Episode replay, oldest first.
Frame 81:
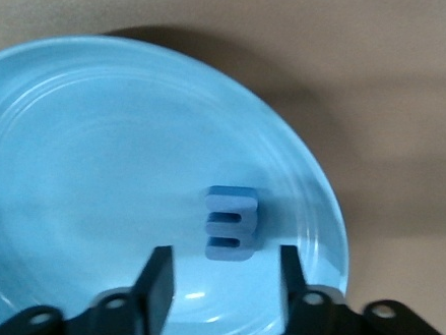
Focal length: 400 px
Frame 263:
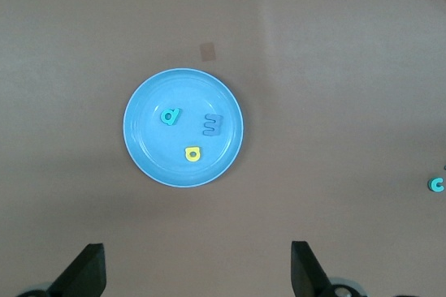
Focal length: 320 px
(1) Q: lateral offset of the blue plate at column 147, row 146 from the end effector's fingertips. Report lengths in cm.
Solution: left by 11.3cm
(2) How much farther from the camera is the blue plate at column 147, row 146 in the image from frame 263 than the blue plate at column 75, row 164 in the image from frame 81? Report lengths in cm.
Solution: 35.4cm
